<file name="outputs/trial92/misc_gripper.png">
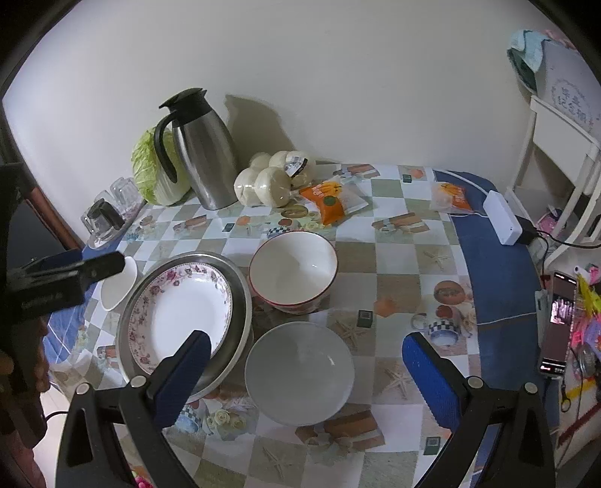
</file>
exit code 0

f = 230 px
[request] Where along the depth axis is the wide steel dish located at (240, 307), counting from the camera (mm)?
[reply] 271 millimetres.
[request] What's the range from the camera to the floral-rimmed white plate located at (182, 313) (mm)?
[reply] 299 millimetres.
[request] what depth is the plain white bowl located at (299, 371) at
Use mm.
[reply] 252 millimetres.
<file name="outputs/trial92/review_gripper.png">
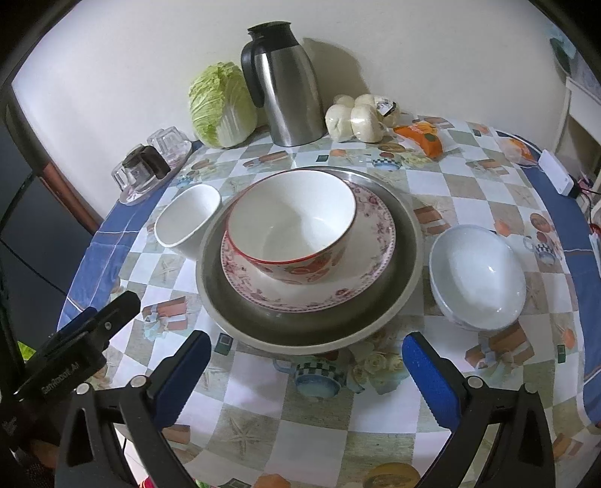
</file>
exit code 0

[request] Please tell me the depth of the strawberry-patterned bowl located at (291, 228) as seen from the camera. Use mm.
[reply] 257 millimetres.
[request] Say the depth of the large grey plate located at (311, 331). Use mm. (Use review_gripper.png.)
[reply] 178 millimetres.
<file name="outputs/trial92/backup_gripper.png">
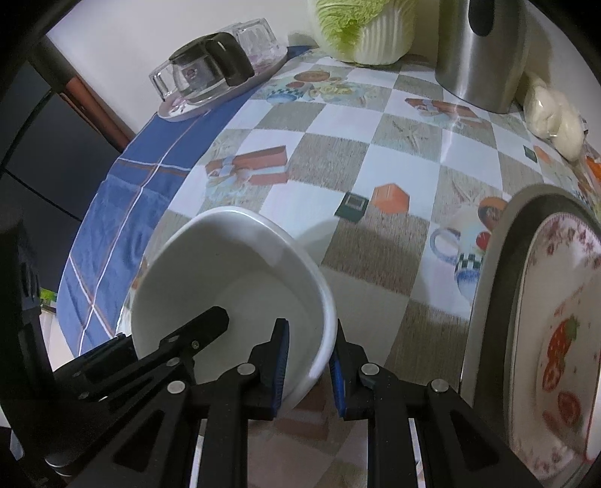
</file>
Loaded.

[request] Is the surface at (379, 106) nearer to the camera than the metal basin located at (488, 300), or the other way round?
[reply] The metal basin located at (488, 300).
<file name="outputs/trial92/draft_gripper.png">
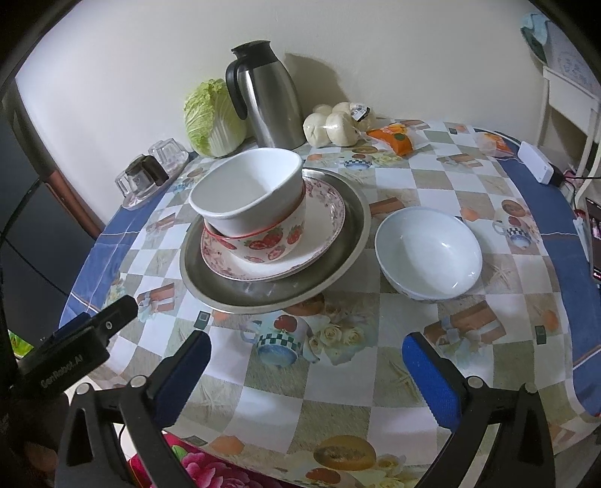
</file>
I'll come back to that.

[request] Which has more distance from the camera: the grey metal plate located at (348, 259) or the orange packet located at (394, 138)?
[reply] The orange packet.
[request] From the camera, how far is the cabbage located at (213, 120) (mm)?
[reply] 466 millimetres.
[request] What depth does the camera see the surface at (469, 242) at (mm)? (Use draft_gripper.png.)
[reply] 197 millimetres.
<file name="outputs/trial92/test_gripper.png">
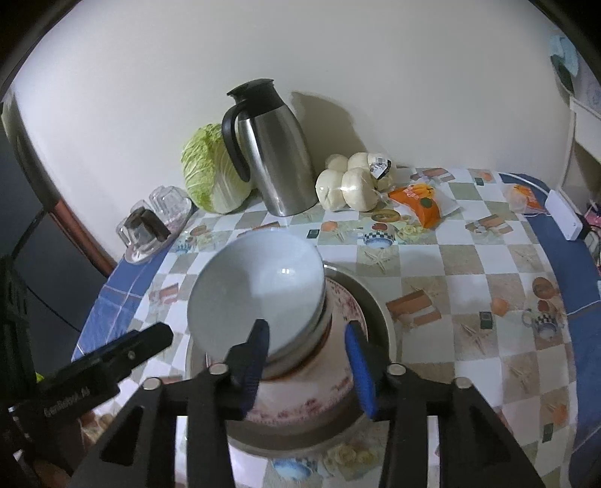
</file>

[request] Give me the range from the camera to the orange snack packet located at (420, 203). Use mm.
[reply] 342 millimetres.
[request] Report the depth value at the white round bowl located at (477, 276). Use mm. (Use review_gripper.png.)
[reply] 201 millimetres.
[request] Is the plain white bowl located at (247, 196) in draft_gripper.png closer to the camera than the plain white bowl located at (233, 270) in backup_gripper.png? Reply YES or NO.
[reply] NO.
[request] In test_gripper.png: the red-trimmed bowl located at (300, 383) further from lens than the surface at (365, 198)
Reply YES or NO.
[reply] NO.
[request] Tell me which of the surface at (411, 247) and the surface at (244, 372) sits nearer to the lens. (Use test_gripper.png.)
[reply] The surface at (244, 372).
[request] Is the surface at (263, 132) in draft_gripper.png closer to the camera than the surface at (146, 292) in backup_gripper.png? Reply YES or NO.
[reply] NO.
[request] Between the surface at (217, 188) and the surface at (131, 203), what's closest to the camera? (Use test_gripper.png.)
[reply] The surface at (217, 188).
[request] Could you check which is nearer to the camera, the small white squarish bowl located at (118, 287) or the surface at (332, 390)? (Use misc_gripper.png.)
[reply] The surface at (332, 390).
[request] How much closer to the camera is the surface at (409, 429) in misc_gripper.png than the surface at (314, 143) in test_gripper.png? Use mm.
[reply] 320 millimetres.
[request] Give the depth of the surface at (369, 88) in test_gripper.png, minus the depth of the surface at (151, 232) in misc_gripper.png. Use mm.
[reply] -124 millimetres.
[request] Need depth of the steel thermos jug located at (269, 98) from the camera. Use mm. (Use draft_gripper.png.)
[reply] 417 millimetres.
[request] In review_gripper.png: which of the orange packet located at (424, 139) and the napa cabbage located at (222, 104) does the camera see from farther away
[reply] The napa cabbage.
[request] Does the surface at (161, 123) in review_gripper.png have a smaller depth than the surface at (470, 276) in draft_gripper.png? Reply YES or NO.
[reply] NO.
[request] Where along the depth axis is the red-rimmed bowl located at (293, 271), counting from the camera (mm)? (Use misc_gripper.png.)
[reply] 353 millimetres.
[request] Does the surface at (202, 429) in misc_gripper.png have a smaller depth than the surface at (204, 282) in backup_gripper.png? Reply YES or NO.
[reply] NO.
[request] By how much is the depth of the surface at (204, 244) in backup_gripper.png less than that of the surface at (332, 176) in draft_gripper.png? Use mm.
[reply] 168 millimetres.
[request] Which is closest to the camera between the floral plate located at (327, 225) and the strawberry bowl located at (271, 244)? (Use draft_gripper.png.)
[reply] The strawberry bowl.
